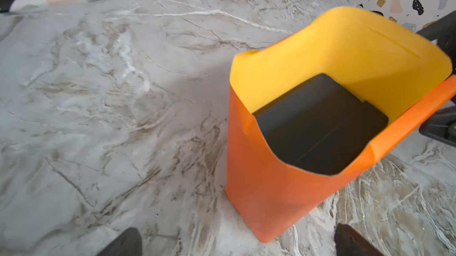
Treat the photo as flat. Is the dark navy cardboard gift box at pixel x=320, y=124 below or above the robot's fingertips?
above
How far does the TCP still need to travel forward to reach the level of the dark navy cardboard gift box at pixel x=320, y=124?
0.094 m
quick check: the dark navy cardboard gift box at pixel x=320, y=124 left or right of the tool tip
right
